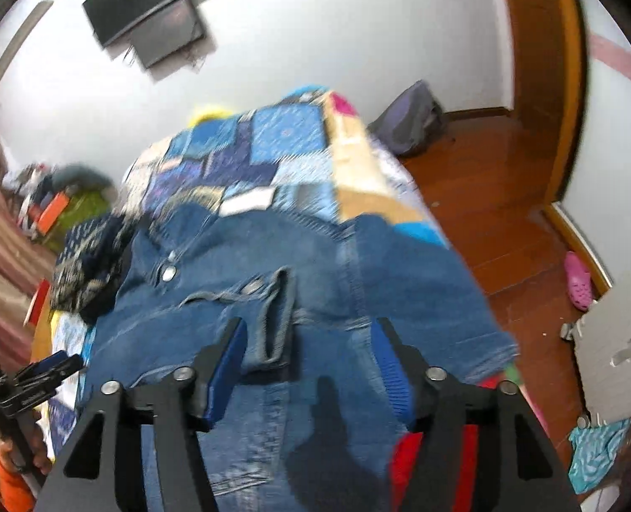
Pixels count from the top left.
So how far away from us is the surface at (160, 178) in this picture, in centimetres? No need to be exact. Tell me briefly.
About 62 centimetres from the camera.

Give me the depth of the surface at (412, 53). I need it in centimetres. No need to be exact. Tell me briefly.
Roughly 112 centimetres.

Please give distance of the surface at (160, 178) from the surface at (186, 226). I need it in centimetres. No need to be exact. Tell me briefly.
Straight line: 42 centimetres.

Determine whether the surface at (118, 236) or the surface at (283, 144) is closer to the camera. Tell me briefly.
The nearer one is the surface at (118, 236).

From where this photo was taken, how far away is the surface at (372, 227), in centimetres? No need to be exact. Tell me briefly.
27 centimetres or so.

